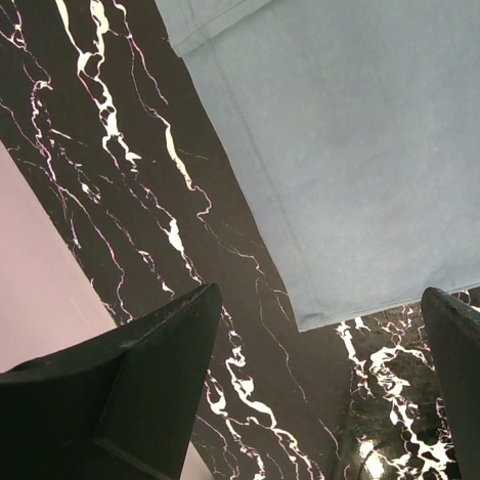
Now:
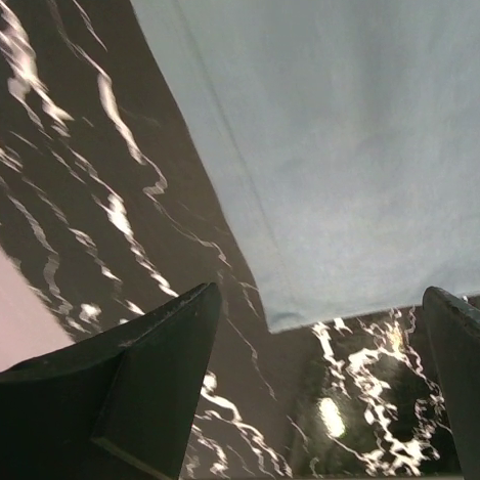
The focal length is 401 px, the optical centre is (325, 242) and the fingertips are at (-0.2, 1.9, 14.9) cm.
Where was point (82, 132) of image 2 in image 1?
[149, 170]
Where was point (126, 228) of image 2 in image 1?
[180, 247]
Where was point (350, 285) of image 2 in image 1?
[365, 285]
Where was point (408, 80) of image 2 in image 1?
[396, 109]
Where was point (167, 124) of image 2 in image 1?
[213, 158]
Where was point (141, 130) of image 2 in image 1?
[193, 164]
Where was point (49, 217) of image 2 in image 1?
[122, 242]
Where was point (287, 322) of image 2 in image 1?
[313, 322]
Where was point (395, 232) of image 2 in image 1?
[399, 235]
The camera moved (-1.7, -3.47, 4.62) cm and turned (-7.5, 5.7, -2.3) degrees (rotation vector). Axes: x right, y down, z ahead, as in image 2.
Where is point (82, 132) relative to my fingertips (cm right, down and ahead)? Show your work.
Match in image 1: (149, 170)
Lens distortion: small
Corrected for the turn = (149, 170) rotated by (7.5, -5.7, 2.3) degrees = (96, 100)
Shift in y = 100 − 132 = -32 px
Pixels from centre = 100 − 242 = -142 px
Depth = (focal length × move down − pixels from centre × move ahead) / shift = (401 × (-3.47) − (-142) × 4.62) / (-32) = (-1391.47 − (-656.04)) / (-32) = -735.43 / (-32) = 23.0 cm
Right of the camera ≈ -14.2 cm
Down from the camera ≈ -6.4 cm
From the fingertips = (right, down, depth) − fingertips = (-14.2, -6.4, 23.0) − (-0.2, 1.9, 14.9) = (-14.0, -8.3, 8.1) cm
If I closed now, would that point be between the fingertips? no
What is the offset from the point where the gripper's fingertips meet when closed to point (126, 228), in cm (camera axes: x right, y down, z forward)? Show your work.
Match in image 1: (180, 247)
Lens distortion: small
Corrected for the turn = (180, 247) rotated by (7.5, -5.7, 2.3) degrees = (133, 186)
Shift in y = 186 − 228 = -42 px
Pixels from centre = 186 − 242 = -56 px
Depth = (focal length × move down − pixels from centre × move ahead) / shift = (401 × (-3.47) − (-56) × 4.62) / (-42) = (-1391.47 − (-258.72)) / (-42) = -1132.75 / (-42) = 27.0 cm
Right of the camera ≈ -13.6 cm
Down from the camera ≈ -0.9 cm
From the fingertips = (right, down, depth) − fingertips = (-13.6, -0.9, 27.0) − (-0.2, 1.9, 14.9) = (-13.4, -2.8, 12.1) cm
If I closed now, would that point be between the fingertips? no
